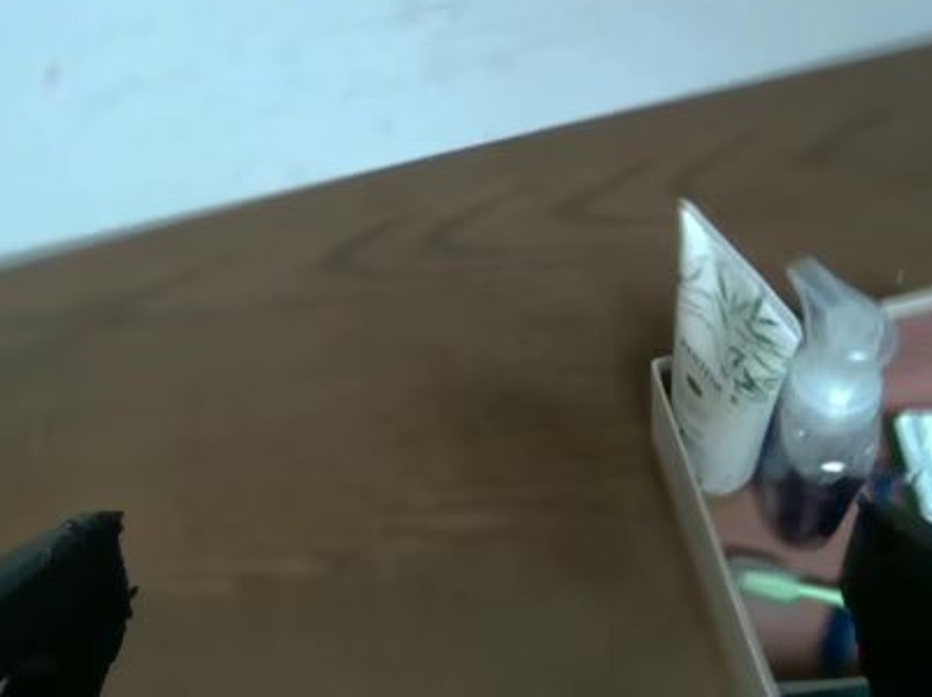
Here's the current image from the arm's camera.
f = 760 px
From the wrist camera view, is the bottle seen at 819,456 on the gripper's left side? No.
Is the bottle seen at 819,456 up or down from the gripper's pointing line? Down.
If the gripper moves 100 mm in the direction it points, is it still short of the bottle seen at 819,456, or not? Yes.
